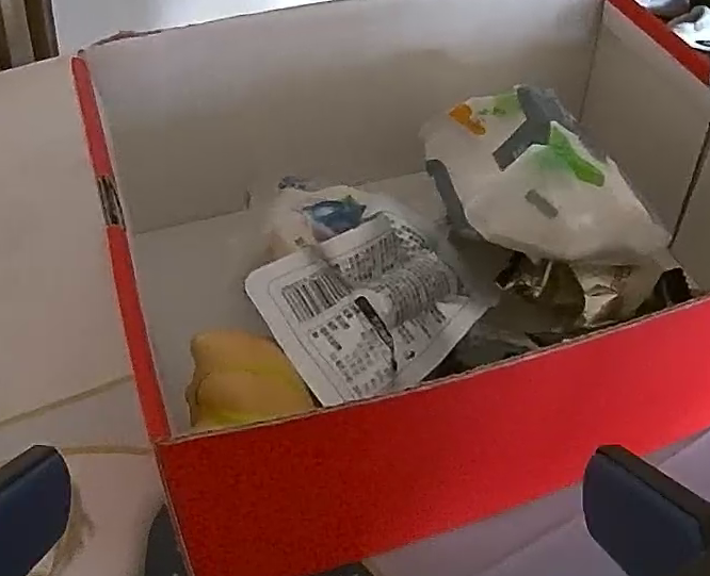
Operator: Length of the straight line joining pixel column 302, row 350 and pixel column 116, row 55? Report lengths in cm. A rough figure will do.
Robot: roughly 15 centimeters
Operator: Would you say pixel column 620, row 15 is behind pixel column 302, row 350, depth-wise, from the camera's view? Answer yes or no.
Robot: yes
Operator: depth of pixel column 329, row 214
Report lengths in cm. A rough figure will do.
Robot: roughly 34 centimeters
